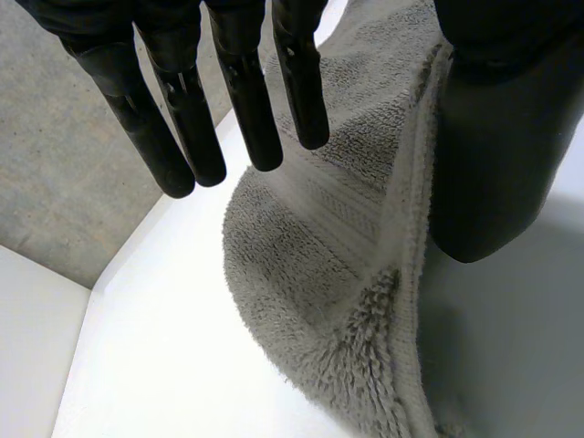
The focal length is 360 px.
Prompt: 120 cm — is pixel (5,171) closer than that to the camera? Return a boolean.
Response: true

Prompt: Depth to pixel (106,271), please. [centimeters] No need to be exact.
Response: around 66 cm

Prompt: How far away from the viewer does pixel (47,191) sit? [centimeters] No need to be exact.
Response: around 62 cm

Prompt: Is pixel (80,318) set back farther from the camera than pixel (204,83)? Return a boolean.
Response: false

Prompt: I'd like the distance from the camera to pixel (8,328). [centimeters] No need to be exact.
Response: around 48 cm

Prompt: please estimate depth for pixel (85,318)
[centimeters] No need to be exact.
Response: around 58 cm

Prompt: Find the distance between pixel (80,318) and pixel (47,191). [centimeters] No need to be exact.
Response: around 23 cm

